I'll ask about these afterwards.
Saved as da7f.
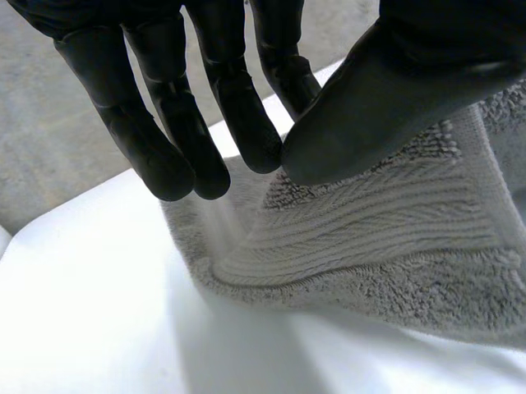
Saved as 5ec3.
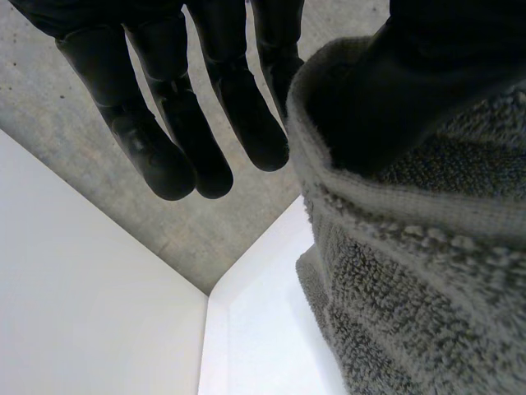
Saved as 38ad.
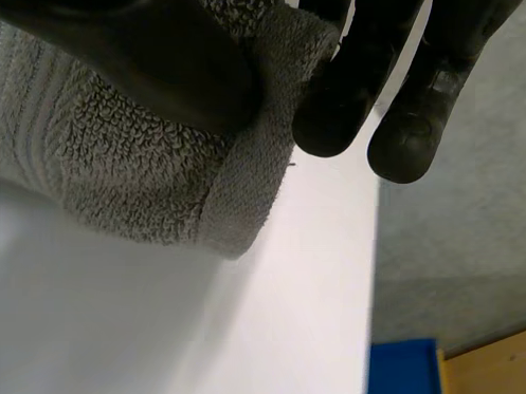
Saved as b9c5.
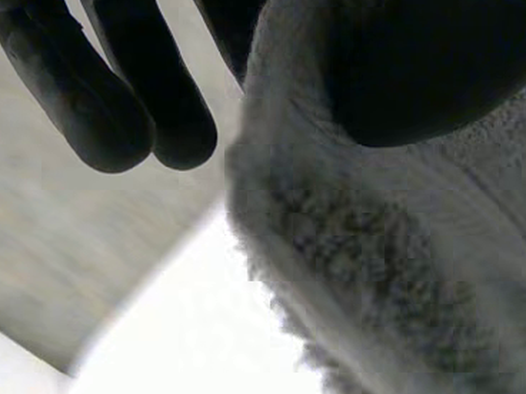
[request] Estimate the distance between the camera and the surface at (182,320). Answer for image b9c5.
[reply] 533 mm from the camera.
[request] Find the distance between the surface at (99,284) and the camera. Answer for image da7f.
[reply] The camera is 330 mm from the surface at (99,284).
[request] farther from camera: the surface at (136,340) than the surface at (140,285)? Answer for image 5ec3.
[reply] nope
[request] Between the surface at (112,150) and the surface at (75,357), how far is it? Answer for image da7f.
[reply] It's about 389 mm.
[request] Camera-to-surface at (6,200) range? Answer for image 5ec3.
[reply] The camera is 460 mm from the surface at (6,200).
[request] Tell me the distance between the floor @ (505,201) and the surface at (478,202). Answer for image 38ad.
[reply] Somewhere around 43 mm.
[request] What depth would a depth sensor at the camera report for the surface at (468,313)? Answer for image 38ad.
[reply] Maybe 898 mm.
